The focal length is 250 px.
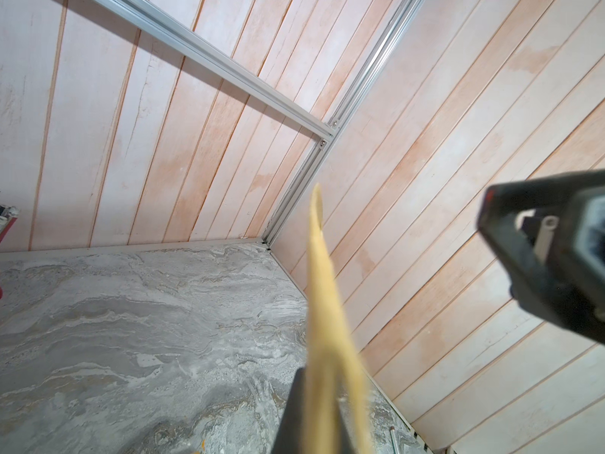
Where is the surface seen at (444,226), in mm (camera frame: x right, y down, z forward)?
(348, -1, 607)

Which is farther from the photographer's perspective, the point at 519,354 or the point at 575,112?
the point at 519,354

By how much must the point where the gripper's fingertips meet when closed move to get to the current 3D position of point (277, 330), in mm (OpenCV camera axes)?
(-59, 165, 475)

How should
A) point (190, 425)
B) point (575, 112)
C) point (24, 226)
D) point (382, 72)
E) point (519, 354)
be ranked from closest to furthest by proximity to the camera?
1. point (190, 425)
2. point (24, 226)
3. point (575, 112)
4. point (519, 354)
5. point (382, 72)

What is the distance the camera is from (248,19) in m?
0.445

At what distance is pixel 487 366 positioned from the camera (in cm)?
56.0

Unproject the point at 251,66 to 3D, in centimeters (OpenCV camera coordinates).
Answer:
(-9.7, -28.7, 49.7)

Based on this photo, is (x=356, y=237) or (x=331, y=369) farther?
(x=356, y=237)

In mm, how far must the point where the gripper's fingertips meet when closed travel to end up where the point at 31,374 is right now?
400

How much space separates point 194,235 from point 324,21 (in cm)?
54.5

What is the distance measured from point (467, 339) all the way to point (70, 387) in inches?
28.59

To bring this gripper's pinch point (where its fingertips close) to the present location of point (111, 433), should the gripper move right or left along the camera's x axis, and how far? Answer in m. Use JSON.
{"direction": "left", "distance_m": 0.229}

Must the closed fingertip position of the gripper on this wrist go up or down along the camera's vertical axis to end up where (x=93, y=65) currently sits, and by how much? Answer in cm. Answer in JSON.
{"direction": "up", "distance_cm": 25.6}

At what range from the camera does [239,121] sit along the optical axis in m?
0.557

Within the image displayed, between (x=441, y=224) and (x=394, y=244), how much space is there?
0.122 meters

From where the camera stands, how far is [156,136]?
0.464 meters

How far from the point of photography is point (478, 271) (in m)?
0.571

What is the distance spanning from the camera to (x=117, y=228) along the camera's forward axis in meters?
0.512

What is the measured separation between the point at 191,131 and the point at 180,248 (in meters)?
0.248

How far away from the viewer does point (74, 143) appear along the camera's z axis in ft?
1.288

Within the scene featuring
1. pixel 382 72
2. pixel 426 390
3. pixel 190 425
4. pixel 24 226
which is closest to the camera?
pixel 190 425

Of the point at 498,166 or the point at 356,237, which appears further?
the point at 356,237

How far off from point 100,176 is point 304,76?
44.6 centimetres

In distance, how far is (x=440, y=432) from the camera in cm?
60.9

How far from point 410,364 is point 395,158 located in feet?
1.664

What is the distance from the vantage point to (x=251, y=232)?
821 millimetres

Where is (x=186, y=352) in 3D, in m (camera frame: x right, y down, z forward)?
(-0.191, 0.193, 0.423)
